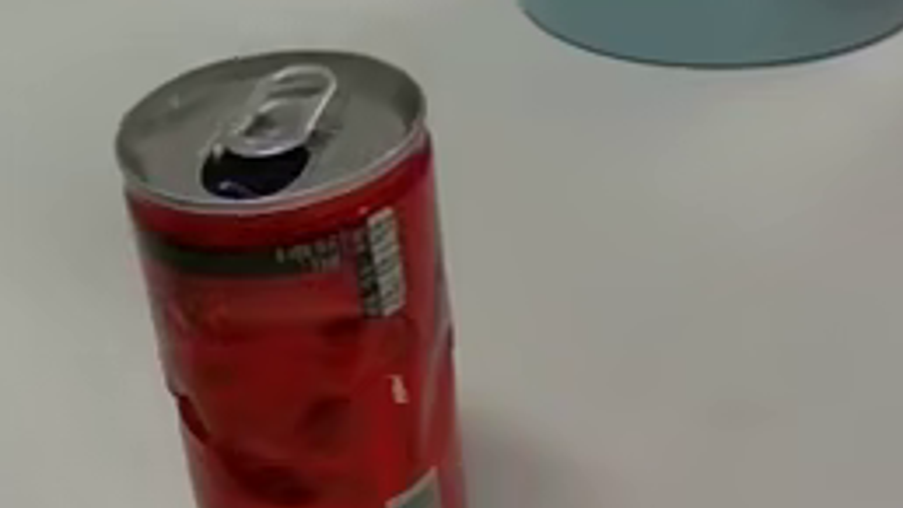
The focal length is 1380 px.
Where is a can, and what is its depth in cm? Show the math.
Location: (299, 355)
Opposite edges: (167, 382), (453, 330)
Size in pixels = sqrt((453 - 167)^2 + (382 - 330)^2) = 291 px
Physical size ≈ 5.0 cm
Depth = focal length * physical size / size in pixels = 1380 * 5.0 / 291 = 23.7 cm
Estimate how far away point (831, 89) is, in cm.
43.5
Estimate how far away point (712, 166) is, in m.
0.401
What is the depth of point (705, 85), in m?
0.446
